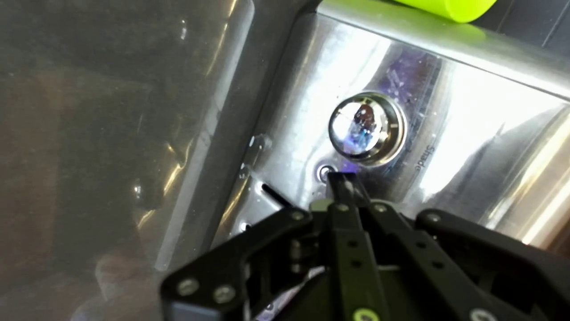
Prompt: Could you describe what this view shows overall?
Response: A black gripper reaches in from the bottom of the view towards a shiny panel with a round, mirror-like knob on it. A dark, glossy, see-through-looking surface fills the left side, and part of a bright yellow-green object shows at the top.

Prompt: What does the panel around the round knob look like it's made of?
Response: Shiny metal, perhaps stainless steel

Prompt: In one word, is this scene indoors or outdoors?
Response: Indoors

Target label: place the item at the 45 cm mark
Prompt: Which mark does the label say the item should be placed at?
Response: The label says it should go at the 45 cm mark.

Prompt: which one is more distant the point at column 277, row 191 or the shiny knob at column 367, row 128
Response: the point at column 277, row 191

